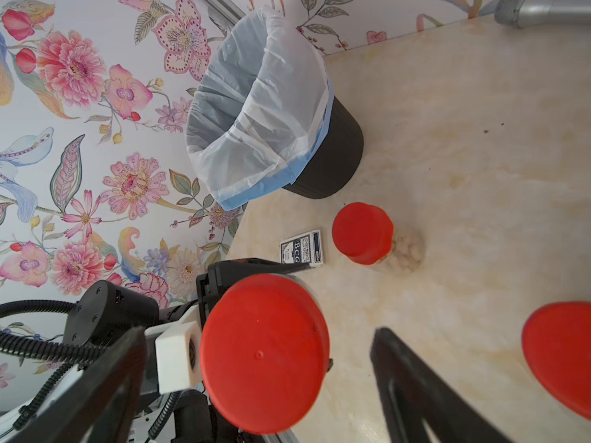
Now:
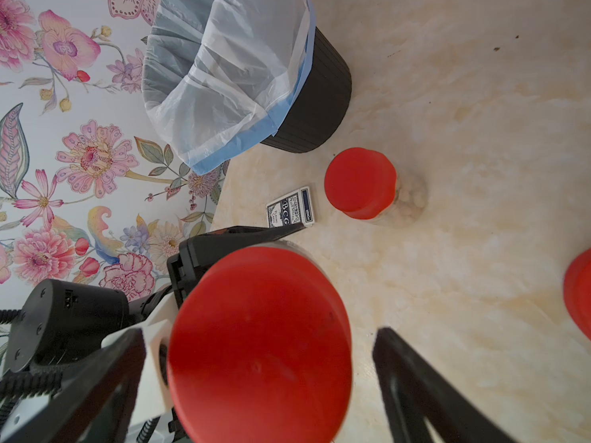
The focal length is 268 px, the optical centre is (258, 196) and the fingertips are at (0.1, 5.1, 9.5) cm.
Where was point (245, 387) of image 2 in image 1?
[251, 368]
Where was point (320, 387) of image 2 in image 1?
[302, 375]
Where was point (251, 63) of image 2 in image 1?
[279, 126]
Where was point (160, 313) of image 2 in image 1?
[189, 316]
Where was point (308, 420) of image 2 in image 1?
[292, 396]
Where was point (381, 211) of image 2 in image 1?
[379, 259]
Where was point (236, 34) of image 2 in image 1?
[269, 105]
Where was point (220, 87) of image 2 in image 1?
[252, 142]
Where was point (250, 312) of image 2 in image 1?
[260, 317]
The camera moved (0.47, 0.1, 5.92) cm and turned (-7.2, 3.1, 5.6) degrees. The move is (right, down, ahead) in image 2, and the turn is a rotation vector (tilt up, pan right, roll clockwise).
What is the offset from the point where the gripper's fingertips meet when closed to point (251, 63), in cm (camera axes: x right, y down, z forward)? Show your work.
In image 1: (279, 126)
Lens distortion: small, but non-square pixels can throw off triangulation
Depth ≈ 28.9 cm
Right of the camera ≈ -0.7 cm
Down from the camera ≈ -13.3 cm
Offset = (right, down, depth) - fingertips = (-0.7, -13.3, 28.9) - (0.1, 5.1, 9.5) = (-0.8, -18.4, 19.4) cm
Between the fingers? no
